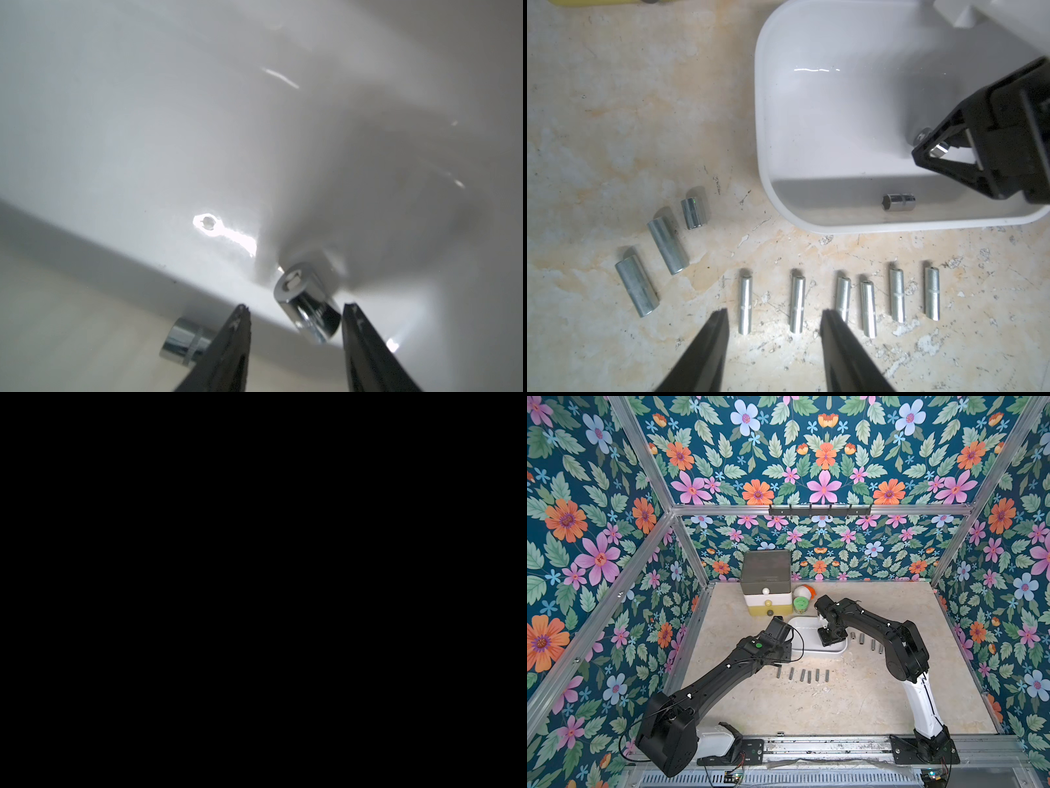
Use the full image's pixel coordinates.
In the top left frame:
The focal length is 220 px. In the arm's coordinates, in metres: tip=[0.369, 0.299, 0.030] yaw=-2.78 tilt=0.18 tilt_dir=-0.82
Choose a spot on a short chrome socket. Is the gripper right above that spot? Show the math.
Short chrome socket: at (306, 305)
Going straight down, the gripper lands at: (290, 315)
Offset right in the picture: about 0.007 m
Offset up in the picture: about 0.006 m
Picture right, in the arm's axes = (cos(yaw), sin(yaw)) = (cos(-2.78), sin(-2.78)) = (-0.935, -0.354)
Picture up, in the arm's axes = (-sin(yaw), cos(yaw)) = (0.354, -0.935)
Move = offset right * picture right + offset up * picture up = 0.007 * (-0.935, -0.354) + 0.006 * (0.354, -0.935) = (-0.004, -0.008) m
New position = tip + move = (0.369, 0.299) + (-0.004, -0.008) = (0.365, 0.291) m
Length of the move = sqrt((-0.004)^2 + (-0.008)^2) = 0.009 m
Lined up (within 0.02 m)? 0.009 < 0.02, so yes
